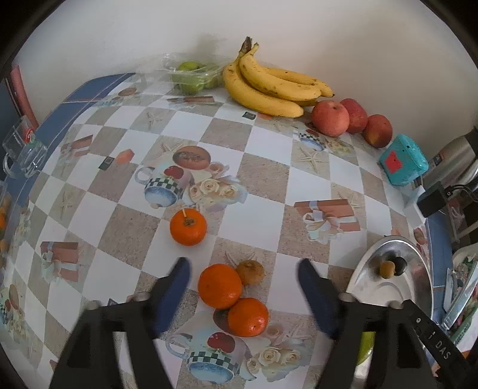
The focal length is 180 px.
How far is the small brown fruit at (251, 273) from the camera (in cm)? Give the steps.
Actual size: about 2.5 cm
Endpoints: (245, 260), (257, 284)
Size in pixels = sqrt((257 - 245)^2 + (284 - 260)^2) = 27 px
Depth = focal length * actual size / size in pixels = 180 * 2.5 / 27 = 16.7 cm
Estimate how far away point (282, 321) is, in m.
0.160
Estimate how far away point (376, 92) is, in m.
0.282
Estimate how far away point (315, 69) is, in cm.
29.7
